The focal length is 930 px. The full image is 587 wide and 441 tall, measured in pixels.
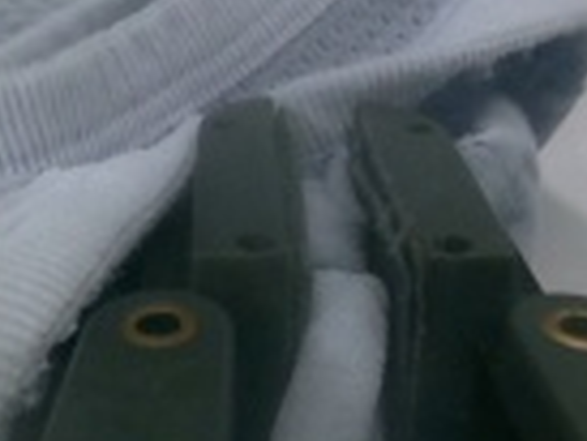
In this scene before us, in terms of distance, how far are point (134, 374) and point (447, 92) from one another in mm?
75

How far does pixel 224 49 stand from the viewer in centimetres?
13.1

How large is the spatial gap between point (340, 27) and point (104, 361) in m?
0.08

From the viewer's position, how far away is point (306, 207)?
0.332 feet

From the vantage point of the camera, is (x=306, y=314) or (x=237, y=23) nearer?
(x=306, y=314)

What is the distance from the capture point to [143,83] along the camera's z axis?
13.0 cm

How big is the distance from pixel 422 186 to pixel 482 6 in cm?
4.7

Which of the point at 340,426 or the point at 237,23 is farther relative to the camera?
the point at 237,23

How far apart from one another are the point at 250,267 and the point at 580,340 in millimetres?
26

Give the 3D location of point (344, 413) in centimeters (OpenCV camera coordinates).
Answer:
(0.4, 1.6, 8.2)

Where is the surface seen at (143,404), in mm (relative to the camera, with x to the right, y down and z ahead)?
(-10, 12, 63)

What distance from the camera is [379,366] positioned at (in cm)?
8.5

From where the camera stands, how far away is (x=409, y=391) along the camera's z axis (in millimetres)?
83

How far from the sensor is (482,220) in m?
0.09

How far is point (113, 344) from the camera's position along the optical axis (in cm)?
6.8

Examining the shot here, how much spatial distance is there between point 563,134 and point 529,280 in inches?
3.55

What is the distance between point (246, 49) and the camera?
13.1 centimetres

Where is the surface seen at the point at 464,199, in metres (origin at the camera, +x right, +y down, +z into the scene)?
(0.016, -0.002, 0.089)

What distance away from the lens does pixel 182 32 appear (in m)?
0.13
